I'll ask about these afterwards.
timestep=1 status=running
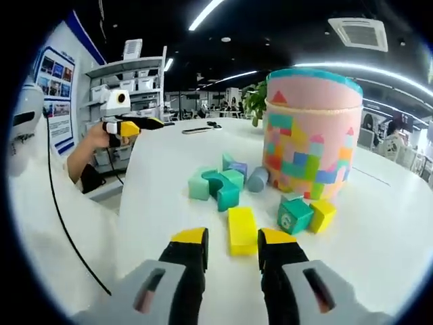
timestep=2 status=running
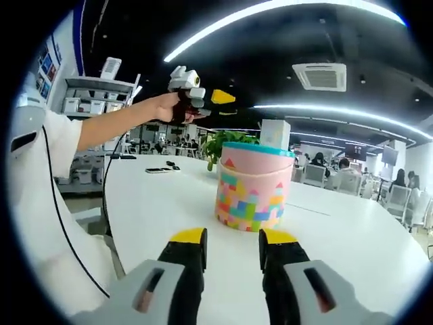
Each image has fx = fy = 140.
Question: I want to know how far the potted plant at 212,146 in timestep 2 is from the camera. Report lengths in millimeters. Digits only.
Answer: 780

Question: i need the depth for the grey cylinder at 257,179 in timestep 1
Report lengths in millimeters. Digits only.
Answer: 221

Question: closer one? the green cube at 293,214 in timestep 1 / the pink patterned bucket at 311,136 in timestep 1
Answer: green cube

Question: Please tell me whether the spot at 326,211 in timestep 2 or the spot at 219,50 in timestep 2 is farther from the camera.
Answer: spot at 219,50 in timestep 2

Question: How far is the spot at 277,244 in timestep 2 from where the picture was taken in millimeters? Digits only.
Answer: 82

